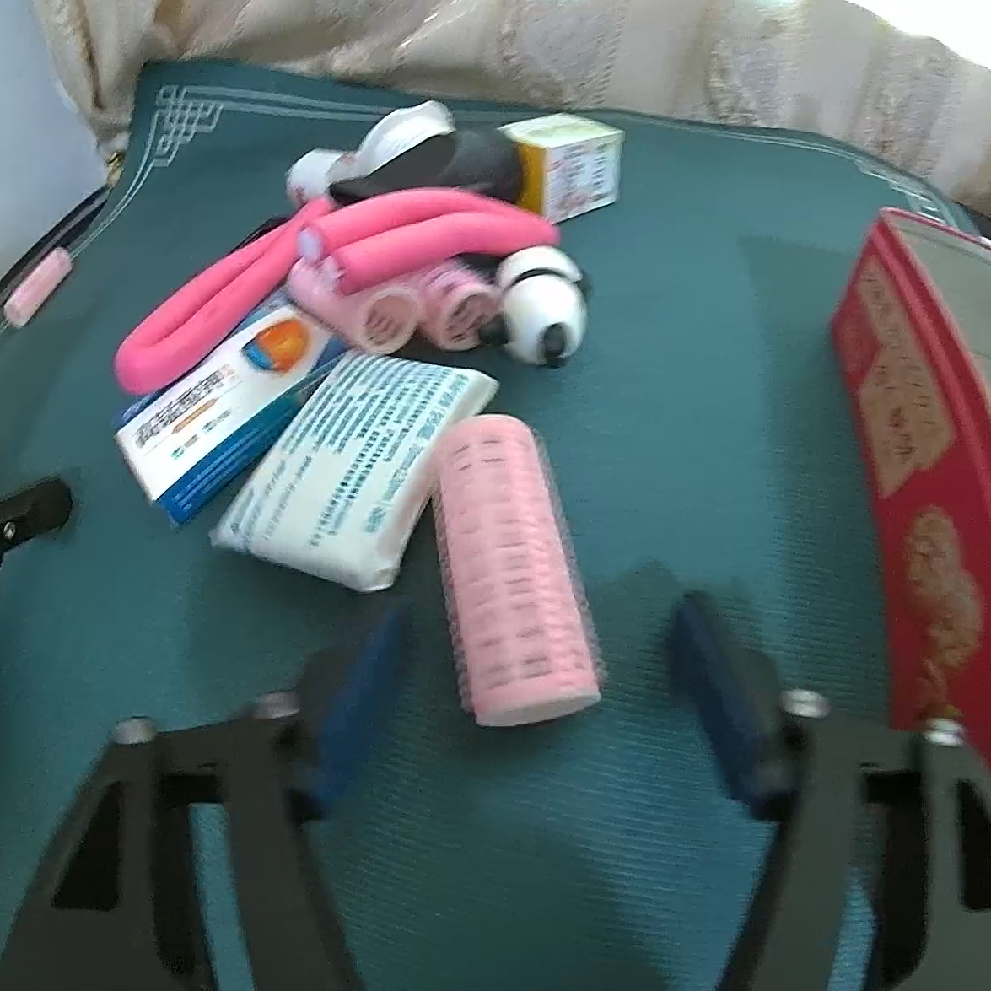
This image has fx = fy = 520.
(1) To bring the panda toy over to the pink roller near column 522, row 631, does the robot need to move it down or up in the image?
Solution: Down
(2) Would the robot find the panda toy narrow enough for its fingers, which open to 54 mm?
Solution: Yep
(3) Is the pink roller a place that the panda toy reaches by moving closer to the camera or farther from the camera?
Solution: Closer
